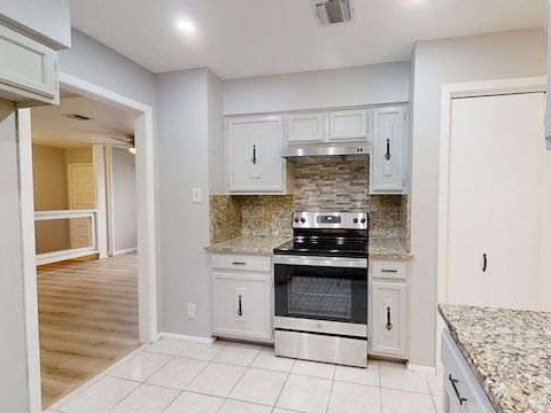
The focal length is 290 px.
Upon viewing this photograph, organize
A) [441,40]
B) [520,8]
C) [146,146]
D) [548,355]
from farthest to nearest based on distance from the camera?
[146,146] > [441,40] > [520,8] > [548,355]

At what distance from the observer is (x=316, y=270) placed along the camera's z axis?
2258mm

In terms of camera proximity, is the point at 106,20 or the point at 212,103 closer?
the point at 106,20

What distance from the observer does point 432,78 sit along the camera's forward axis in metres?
1.97

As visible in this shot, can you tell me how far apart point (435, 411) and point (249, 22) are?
270cm

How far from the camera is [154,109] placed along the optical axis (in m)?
2.72

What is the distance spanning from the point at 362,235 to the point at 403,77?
54.7 inches

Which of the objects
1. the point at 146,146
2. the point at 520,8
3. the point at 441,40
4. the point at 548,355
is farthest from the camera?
the point at 146,146

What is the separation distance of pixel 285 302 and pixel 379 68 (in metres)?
2.08

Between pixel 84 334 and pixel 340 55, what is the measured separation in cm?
338

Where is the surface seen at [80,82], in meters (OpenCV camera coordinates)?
(-1.27, -0.83, 2.12)

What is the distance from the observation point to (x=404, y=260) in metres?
2.07

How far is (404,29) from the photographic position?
1851mm

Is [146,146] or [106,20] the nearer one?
[106,20]

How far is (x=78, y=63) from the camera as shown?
82.9 inches

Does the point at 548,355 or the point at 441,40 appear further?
the point at 441,40

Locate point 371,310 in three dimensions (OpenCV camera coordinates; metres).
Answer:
(0.74, 0.80, 2.17)

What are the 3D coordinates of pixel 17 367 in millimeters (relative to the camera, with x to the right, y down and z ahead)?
(-1229, 781, 1574)

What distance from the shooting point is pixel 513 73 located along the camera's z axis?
1798mm

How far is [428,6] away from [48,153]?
308 inches

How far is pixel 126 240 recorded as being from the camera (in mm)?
7021

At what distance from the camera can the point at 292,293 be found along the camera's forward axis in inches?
92.8

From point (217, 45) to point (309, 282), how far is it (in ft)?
6.30
